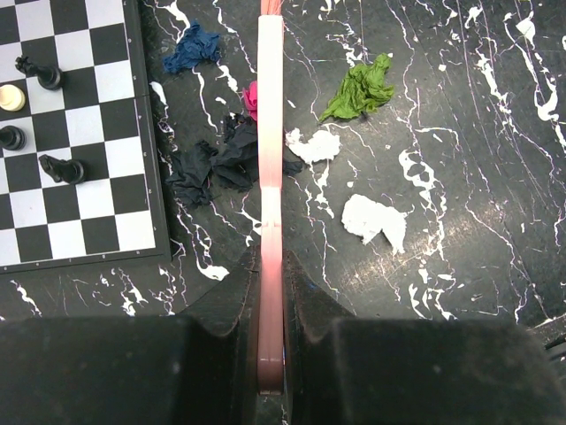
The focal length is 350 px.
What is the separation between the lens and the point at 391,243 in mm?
329

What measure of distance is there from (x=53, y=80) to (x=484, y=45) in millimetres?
402

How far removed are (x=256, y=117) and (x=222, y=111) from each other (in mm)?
41

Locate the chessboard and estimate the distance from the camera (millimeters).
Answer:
(106,204), 332 millimeters

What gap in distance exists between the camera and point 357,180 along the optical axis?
1.084 feet

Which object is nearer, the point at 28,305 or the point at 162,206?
the point at 162,206

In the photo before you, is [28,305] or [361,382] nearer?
[361,382]

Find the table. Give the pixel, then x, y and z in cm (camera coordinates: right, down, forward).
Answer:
[478,266], at (19.0, 4.8, 32.3)

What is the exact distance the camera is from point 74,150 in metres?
0.333

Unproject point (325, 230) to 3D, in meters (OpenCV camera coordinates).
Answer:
(0.048, 0.015, 0.335)

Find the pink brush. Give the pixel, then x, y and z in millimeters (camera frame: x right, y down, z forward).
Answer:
[270,133], at (-2, -31, 133)

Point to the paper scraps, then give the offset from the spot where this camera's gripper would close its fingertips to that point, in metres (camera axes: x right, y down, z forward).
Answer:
[371, 220], offset (0.091, -0.014, 0.175)

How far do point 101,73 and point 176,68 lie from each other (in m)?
0.071

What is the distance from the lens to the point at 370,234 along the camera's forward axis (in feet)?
1.069

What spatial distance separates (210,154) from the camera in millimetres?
336

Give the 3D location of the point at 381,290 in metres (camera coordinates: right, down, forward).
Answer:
(0.101, 0.072, 0.333)

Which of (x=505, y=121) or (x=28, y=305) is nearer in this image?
(x=505, y=121)

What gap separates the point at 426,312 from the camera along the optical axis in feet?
1.081

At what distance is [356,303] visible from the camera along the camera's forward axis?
0.335 metres

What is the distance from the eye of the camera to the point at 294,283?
0.100 m

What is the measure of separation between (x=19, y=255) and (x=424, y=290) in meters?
0.400
